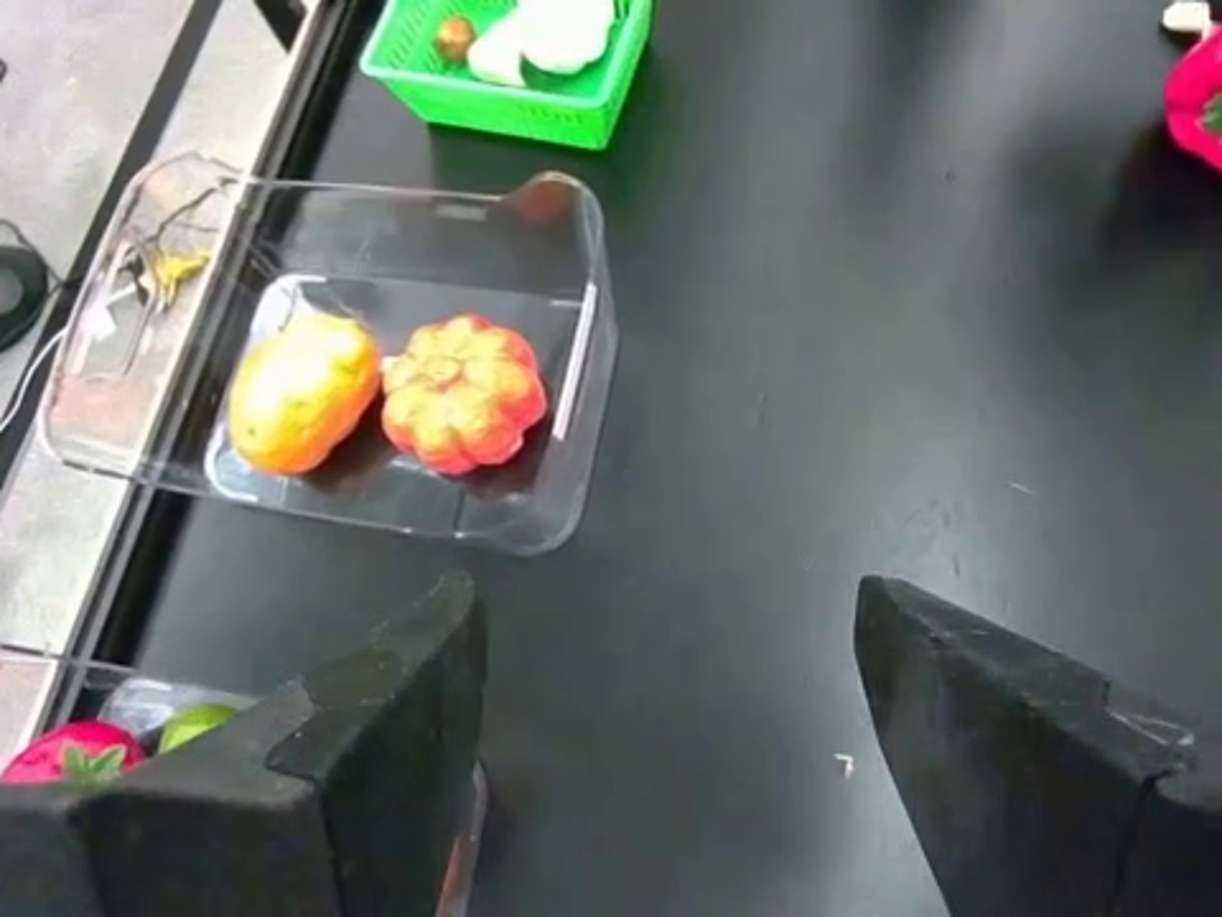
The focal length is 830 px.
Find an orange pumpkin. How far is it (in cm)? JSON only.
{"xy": [467, 398], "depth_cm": 39.6}
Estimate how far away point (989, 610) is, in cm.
38.3
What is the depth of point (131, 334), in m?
0.428
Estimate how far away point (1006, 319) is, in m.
0.420
